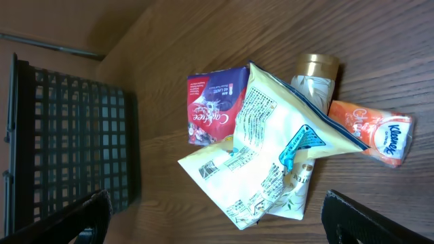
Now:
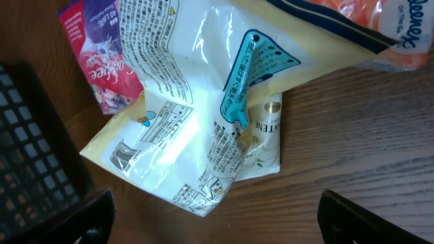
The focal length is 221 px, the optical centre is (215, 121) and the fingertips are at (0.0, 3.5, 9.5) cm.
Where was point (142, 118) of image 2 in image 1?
[230, 150]
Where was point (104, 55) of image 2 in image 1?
[210, 108]
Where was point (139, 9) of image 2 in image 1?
[256, 101]
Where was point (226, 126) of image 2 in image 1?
[280, 166]
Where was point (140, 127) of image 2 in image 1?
[227, 155]
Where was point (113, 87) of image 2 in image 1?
[205, 128]
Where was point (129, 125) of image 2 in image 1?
[219, 152]
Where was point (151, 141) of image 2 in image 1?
[228, 166]
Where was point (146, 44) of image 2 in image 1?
[255, 116]
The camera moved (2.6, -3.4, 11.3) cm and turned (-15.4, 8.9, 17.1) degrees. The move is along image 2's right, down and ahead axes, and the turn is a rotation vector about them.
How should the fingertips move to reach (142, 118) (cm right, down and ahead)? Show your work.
In image 1: (230, 150)
Lens distortion: small
Without the rotation = (230, 150) rotated by (15.4, -8.9, -17.1) degrees = (195, 90)
Shift in x = 195 - 142 = 53 px
Pixels from centre = 195 - 215 = -20 px
Depth = (focal length * move right - pixels from centre * move ahead) / shift = (221 * 2.6 - (-20) * 11.3) / 53 = (574.6 - (-226)) / 53 = 800.6 / 53 = 15.1 cm
Right of the camera = (x - centre x) * depth / focal length = (142 - 215) * 15.1 / 221 = -5.0 cm
Down from the camera = (y - centre y) * depth / focal length = (118 - 121) * 15.1 / 221 = -0.2 cm
From the fingertips = (right, down, depth) - fingertips = (-5.0, -0.2, 15.1) - (0.0, 3.5, 9.5) = (-5.0, -3.7, 5.6) cm
Would closing now pinch that exact spot? no
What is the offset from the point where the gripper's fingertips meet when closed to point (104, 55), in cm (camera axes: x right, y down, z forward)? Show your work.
In image 1: (210, 108)
Lens distortion: small
Without the rotation = (210, 108) rotated by (15.4, -8.9, -17.1) degrees = (161, 54)
Shift in x = 161 - 104 = 57 px
Pixels from centre = 161 - 215 = -54 px
Depth = (focal length * move right - pixels from centre * move ahead) / shift = (221 * 2.6 - (-54) * 11.3) / 57 = (574.6 - (-610.2)) / 57 = 1184.8 / 57 = 20.8 cm
Right of the camera = (x - centre x) * depth / focal length = (104 - 215) * 20.8 / 221 = -10.4 cm
Down from the camera = (y - centre y) * depth / focal length = (55 - 121) * 20.8 / 221 = -6.2 cm
From the fingertips = (right, down, depth) - fingertips = (-10.4, -6.2, 20.8) - (0.0, 3.5, 9.5) = (-10.4, -9.7, 11.3) cm
Would closing now pinch that exact spot? no
